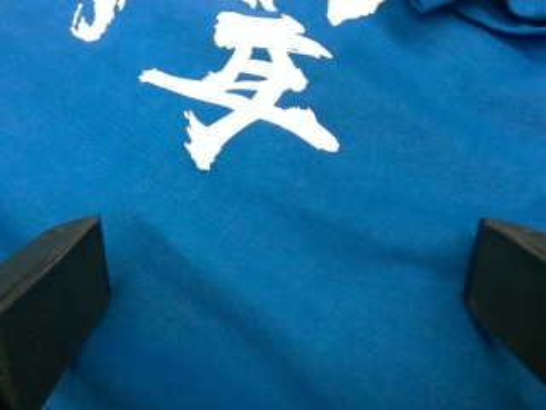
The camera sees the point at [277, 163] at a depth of 0.10 metres.
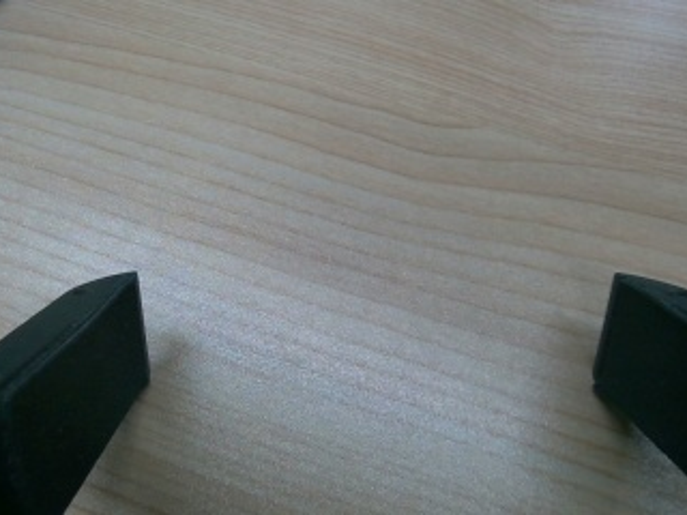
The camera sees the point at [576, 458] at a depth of 0.09 metres.
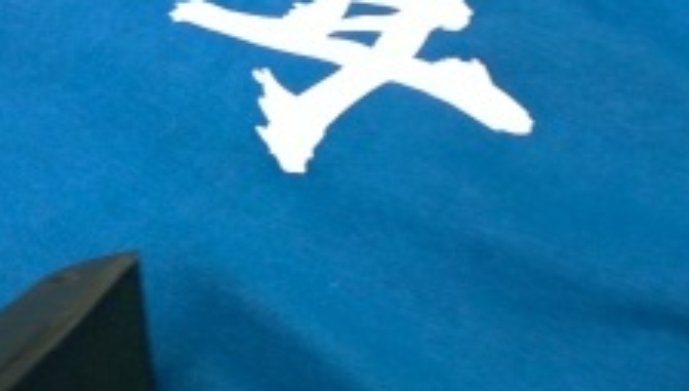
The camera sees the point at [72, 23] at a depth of 0.13 metres.
